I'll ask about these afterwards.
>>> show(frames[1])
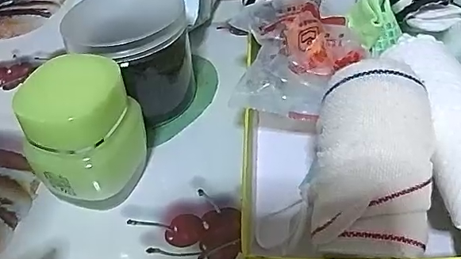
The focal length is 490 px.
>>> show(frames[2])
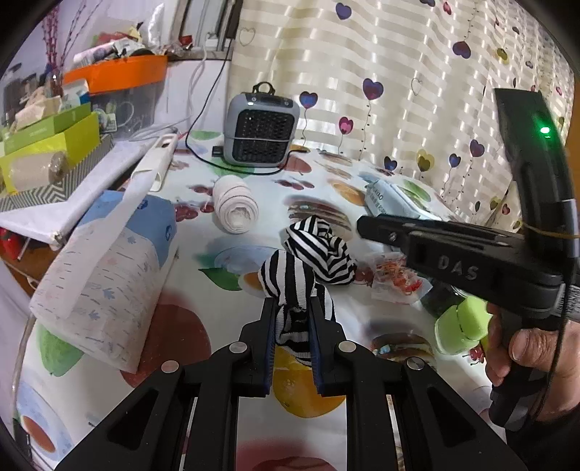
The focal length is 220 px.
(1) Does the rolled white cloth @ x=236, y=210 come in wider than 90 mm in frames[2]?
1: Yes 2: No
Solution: 2
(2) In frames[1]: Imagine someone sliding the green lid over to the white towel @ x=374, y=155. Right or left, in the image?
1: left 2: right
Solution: 2
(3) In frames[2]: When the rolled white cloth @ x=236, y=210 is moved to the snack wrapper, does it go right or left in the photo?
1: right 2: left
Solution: 1
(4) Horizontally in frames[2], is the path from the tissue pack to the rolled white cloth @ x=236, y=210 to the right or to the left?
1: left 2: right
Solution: 2
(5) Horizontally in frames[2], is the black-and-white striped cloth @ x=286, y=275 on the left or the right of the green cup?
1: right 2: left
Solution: 2
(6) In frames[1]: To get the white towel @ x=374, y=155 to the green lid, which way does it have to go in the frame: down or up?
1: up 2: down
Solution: 1
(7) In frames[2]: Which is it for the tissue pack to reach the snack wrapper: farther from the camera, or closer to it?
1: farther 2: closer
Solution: 1
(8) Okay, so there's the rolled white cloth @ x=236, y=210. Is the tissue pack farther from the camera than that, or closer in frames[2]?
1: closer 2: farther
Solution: 1
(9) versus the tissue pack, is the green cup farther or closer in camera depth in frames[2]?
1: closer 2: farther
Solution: 2
